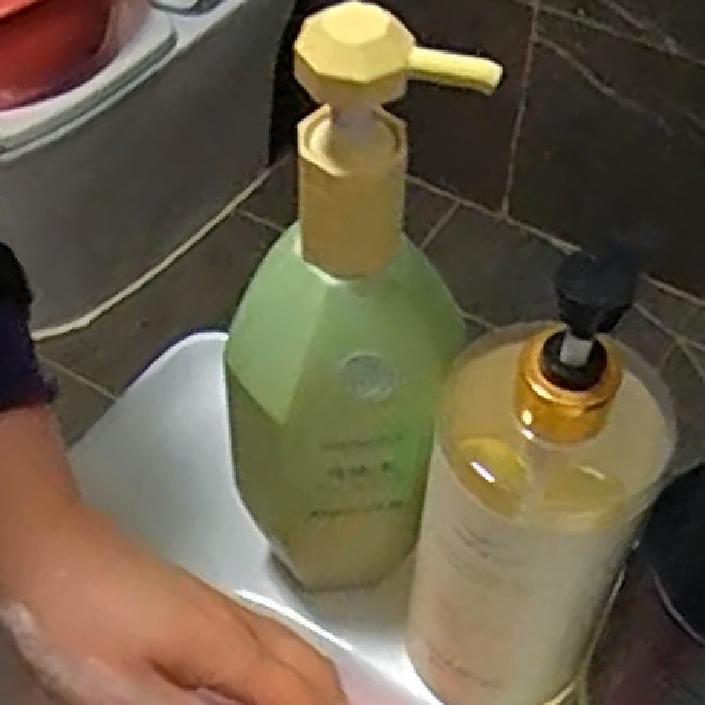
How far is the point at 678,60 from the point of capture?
1.46 m

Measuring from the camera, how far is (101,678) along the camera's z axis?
378mm

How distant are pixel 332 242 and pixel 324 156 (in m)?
0.03

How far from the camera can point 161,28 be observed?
1.55 m

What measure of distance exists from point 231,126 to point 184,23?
41.2 cm

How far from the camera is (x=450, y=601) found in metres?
0.42

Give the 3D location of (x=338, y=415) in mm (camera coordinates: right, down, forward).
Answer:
(-5, 22, 406)

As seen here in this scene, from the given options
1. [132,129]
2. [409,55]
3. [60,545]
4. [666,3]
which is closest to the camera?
[409,55]

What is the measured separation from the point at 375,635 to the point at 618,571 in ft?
0.38

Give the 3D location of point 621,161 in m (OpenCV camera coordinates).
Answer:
(0.349, -0.248, 1.534)

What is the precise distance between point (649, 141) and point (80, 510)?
124.3cm

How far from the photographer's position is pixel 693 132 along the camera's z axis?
146.1cm

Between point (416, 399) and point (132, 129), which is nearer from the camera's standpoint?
point (416, 399)

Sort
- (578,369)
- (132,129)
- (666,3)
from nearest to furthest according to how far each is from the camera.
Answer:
(578,369)
(666,3)
(132,129)

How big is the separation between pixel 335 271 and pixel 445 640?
15.8 cm

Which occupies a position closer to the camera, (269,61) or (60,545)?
(60,545)

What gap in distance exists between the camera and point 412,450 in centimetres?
42.2

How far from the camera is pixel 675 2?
1418 mm

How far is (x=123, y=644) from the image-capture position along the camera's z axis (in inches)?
15.16

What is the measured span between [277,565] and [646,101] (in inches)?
45.57

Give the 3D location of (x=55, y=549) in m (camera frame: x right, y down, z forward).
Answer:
(-0.099, 0.066, 0.393)

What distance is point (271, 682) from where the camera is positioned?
405mm

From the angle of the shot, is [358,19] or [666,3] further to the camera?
[666,3]
